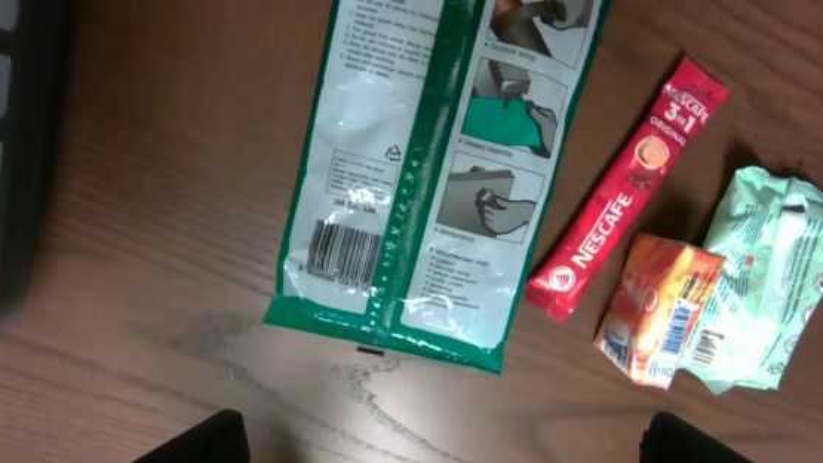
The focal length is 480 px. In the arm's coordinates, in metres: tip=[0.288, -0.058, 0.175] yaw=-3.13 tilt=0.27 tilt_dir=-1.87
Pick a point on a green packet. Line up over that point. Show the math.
Green packet: at (782, 230)
Going straight down, the gripper lands at: (413, 267)
Gap right in the picture ≈ 0.202 m
Gap up in the picture ≈ 0.022 m
Picture right, in the arm's axes = (cos(yaw), sin(yaw)) = (cos(-3.13), sin(-3.13)) = (-1.000, -0.012)
Picture up, in the arm's axes = (-sin(yaw), cos(yaw)) = (0.012, -1.000)
Move = gap right · picture right + gap up · picture up = 0.202 · (-1.000, -0.012) + 0.022 · (0.012, -1.000) = (-0.202, -0.024) m
New position = tip + move = (0.288, -0.058) + (-0.202, -0.024) = (0.086, -0.082) m
Length of the move = √((-0.202)² + (-0.024)²) = 0.203 m
Lined up to begin with (within 0.02 m)? 0.203 ≥ 0.02, so no
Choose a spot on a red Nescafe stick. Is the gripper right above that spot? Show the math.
Red Nescafe stick: at (693, 95)
Going straight down, the gripper lands at: (413, 267)
Gap right in the picture ≈ 0.150 m
Gap up in the picture ≈ 0.092 m
Picture right, in the arm's axes = (cos(yaw), sin(yaw)) = (cos(-3.13), sin(-3.13)) = (-1.000, -0.012)
Picture up, in the arm's axes = (-sin(yaw), cos(yaw)) = (0.012, -1.000)
Move = gap right · picture right + gap up · picture up = 0.150 · (-1.000, -0.012) + 0.092 · (0.012, -1.000) = (-0.149, -0.094) m
New position = tip + move = (0.288, -0.058) + (-0.149, -0.094) = (0.139, -0.152) m
Length of the move = √((-0.149)² + (-0.094)²) = 0.176 m
Lined up (within 0.02 m)? 0.176 ≥ 0.02, so no
